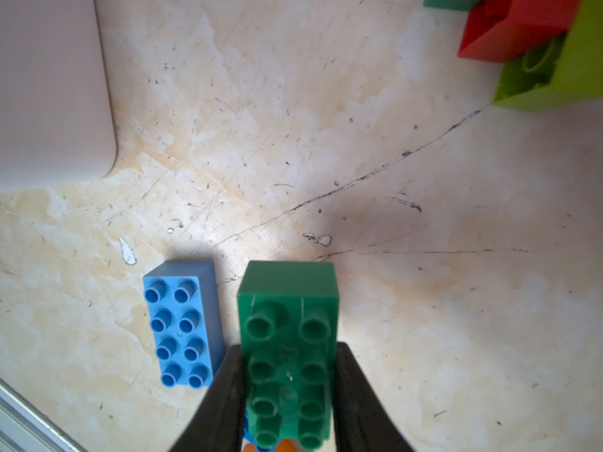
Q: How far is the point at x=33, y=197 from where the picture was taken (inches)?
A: Roughly 5.7 inches
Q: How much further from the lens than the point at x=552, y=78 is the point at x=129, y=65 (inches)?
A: Roughly 1.4 inches
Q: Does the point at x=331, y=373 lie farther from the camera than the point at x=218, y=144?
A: No
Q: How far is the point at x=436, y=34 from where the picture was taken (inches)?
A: Roughly 4.5 inches
